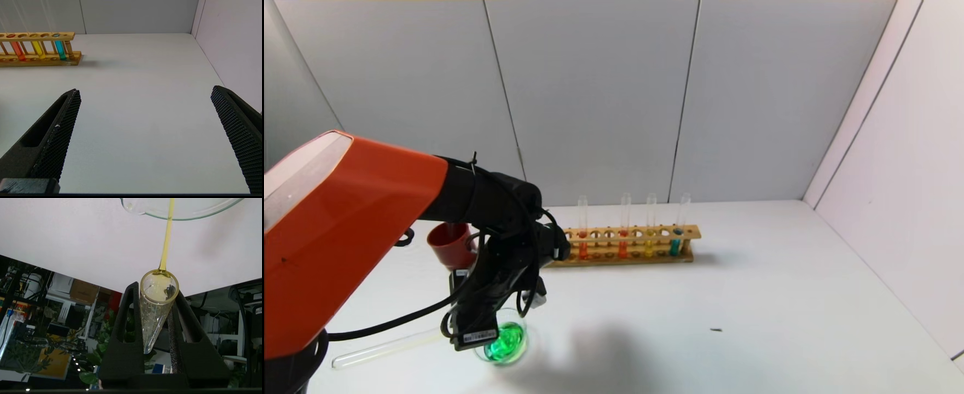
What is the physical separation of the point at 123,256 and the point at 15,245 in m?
0.226

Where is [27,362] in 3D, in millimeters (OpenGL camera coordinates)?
(-1475, -939, -2544)

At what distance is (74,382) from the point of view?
283.5 cm

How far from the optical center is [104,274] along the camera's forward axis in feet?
1.280

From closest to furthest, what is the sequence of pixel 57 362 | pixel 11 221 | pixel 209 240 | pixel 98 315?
pixel 209 240 → pixel 11 221 → pixel 57 362 → pixel 98 315

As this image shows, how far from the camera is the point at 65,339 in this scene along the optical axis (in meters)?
2.781

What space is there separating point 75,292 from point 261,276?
2.339 metres

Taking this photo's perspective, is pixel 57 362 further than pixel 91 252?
Yes

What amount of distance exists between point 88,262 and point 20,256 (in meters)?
0.185

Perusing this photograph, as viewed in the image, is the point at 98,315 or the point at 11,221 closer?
the point at 11,221

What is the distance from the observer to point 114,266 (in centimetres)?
33.3

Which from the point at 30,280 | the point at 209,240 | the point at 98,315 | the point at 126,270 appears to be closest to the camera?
the point at 209,240

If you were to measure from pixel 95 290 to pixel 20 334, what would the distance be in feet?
3.632

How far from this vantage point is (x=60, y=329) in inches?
108.21

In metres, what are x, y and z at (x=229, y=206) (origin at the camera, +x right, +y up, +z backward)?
(0.058, 0.053, -0.100)

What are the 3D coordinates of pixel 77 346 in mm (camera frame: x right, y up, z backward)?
(-857, -816, -2872)

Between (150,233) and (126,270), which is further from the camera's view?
(126,270)

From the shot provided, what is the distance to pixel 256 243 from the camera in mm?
181

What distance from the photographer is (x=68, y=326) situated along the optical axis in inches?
110.22

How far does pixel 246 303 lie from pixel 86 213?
30.6 centimetres

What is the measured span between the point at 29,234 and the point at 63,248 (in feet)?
0.181

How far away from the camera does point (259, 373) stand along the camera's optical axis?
28.7 centimetres

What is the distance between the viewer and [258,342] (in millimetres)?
282
